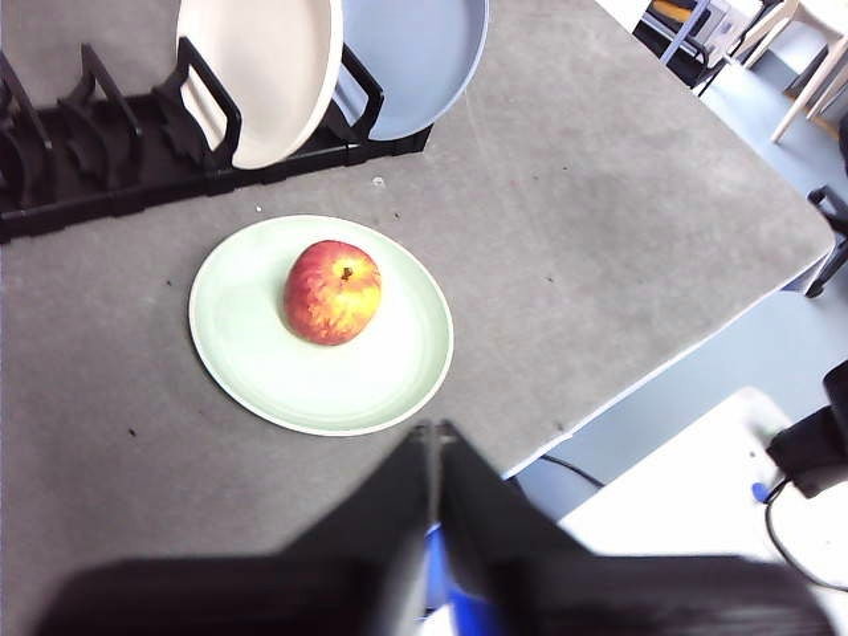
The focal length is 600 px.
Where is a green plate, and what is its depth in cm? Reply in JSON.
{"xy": [251, 339], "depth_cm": 45.3}
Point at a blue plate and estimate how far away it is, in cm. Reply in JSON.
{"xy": [418, 54], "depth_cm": 58.5}
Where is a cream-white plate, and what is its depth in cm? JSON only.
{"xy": [264, 68], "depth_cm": 51.4}
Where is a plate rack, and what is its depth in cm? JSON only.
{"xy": [121, 166], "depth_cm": 48.5}
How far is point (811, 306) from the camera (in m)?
2.011
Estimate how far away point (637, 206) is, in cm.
71.9
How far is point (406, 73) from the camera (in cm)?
58.7
